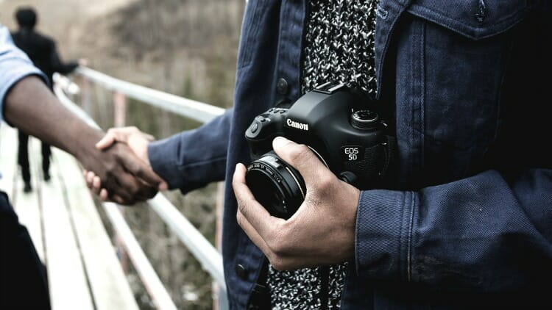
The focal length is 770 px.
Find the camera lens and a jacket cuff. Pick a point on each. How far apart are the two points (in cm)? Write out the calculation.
Camera lens: at (276, 185), depth: about 80.1 cm
Jacket cuff: at (384, 234), depth: about 75.9 cm
Difference in the image plane: about 11.6 cm
Depth difference = 80.1 - 75.9 = 4.2 cm
Straight-line distance = sqrt(difference in the image plane^2 + depth difference^2) = sqrt(11.6^2 + 4.2^2) = 12.3 cm
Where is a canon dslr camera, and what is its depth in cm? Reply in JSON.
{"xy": [329, 141], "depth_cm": 80.7}
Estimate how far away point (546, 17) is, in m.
0.741
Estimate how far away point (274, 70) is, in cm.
92.0
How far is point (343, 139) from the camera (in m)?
0.802
